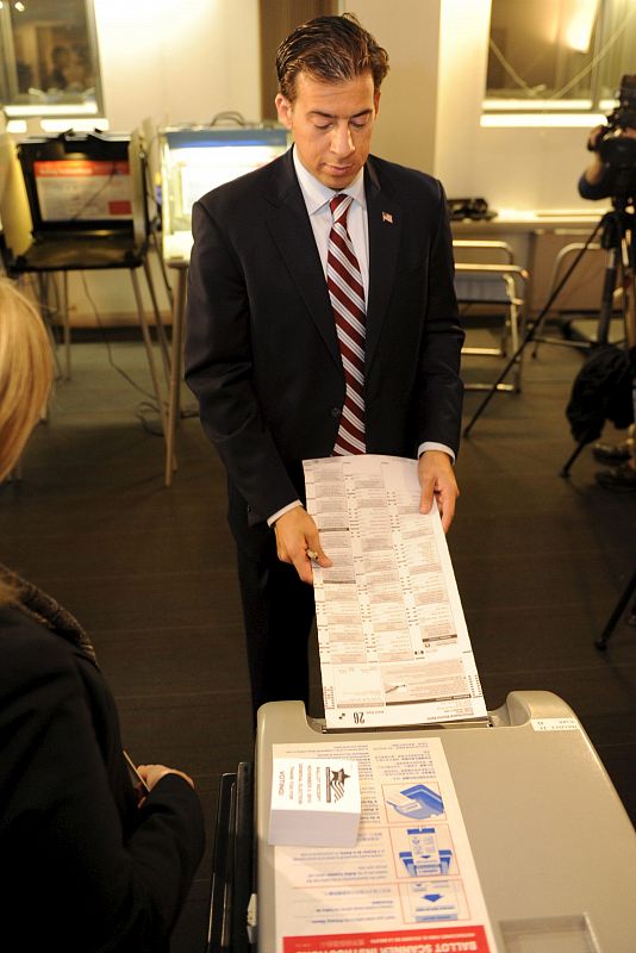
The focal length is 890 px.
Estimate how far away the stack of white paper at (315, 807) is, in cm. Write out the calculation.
Endpoints: (270, 801), (361, 801)
Physical span ≈ 9.5 cm
Span in the image = 361 − 270 = 91 px
Distance from the camera = focal length × physical span / span in the image = 890 × 9.5 / 91 = 92.9 cm
